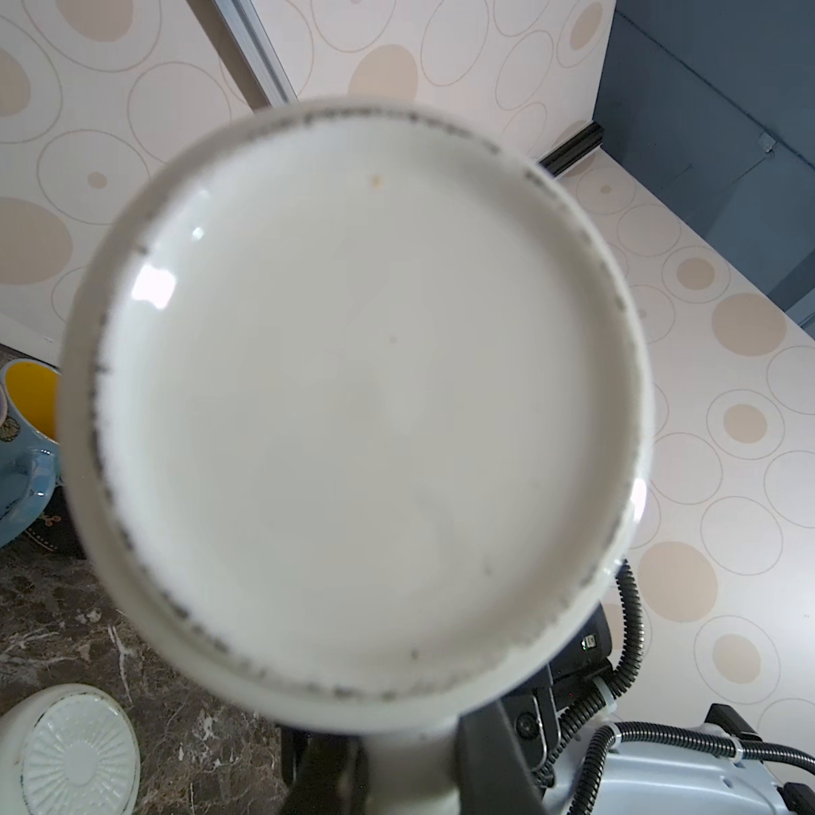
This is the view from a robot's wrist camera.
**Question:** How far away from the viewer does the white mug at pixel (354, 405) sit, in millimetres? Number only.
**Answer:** 55

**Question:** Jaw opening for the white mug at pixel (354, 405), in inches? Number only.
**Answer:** 2.9

